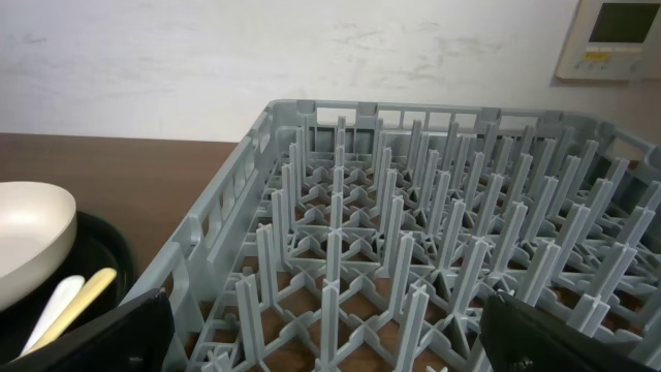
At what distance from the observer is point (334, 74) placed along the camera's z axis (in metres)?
0.56

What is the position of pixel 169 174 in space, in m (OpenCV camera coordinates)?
(-0.221, -0.015, 0.468)

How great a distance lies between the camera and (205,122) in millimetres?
619

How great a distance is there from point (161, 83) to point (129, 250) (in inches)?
14.63

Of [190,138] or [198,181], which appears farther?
[190,138]

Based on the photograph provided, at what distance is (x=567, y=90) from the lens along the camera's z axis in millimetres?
562

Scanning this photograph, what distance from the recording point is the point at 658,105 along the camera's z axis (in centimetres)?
57.0

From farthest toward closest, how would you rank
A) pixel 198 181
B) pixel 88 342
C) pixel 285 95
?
pixel 285 95
pixel 198 181
pixel 88 342

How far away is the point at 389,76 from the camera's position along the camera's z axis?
561mm

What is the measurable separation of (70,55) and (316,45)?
0.42 m

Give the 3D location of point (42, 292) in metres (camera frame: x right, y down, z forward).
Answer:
(-0.248, 0.094, 0.289)

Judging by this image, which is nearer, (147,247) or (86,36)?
(147,247)

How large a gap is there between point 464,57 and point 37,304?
615 millimetres

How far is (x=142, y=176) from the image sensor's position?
1.516ft

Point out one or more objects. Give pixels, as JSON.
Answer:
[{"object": "rack", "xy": [414, 207]}]

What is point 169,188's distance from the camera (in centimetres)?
43.7

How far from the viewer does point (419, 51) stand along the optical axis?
53.7 cm

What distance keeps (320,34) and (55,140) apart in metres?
0.48
